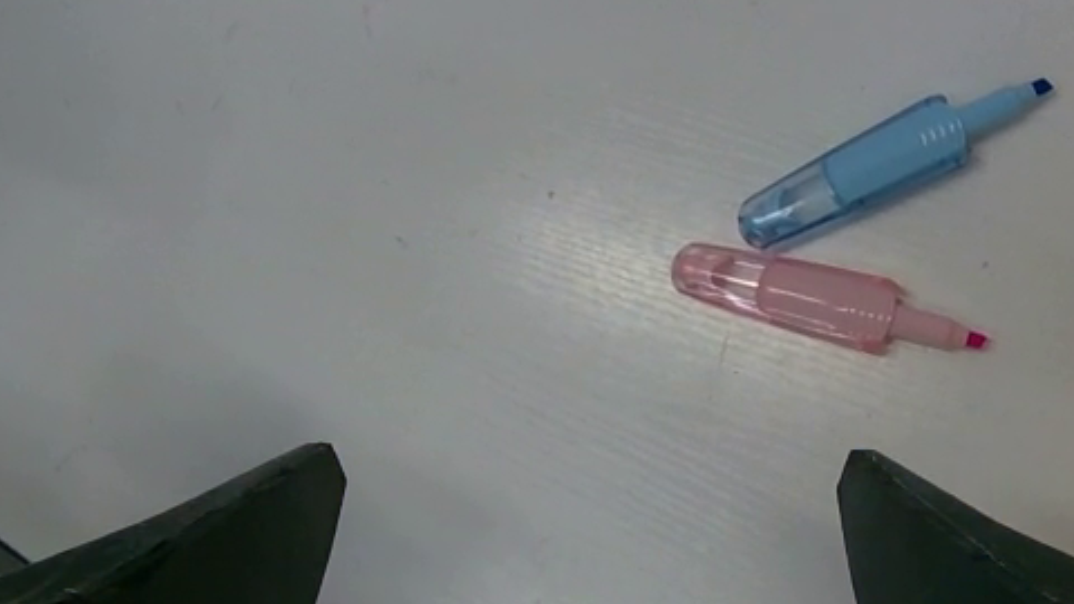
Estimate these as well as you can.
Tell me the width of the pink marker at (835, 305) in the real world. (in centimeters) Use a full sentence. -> A gripper closing on the pink marker at (835, 305) needs an opening of about 2.6 cm.
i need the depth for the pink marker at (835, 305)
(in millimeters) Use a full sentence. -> The estimated depth of the pink marker at (835, 305) from the camera is 312 mm.
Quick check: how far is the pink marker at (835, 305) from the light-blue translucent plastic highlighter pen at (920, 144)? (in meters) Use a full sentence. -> The vector from the pink marker at (835, 305) to the light-blue translucent plastic highlighter pen at (920, 144) has a length of 0.062 m.
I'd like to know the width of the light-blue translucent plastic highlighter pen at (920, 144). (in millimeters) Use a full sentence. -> The breadth of the light-blue translucent plastic highlighter pen at (920, 144) is about 24 mm.
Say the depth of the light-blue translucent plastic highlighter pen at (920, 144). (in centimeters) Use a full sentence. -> The light-blue translucent plastic highlighter pen at (920, 144) has a depth from the camera of 30.2 cm.
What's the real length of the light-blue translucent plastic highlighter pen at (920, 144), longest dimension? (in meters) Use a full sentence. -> At full length, the light-blue translucent plastic highlighter pen at (920, 144) measures close to 0.114 m.
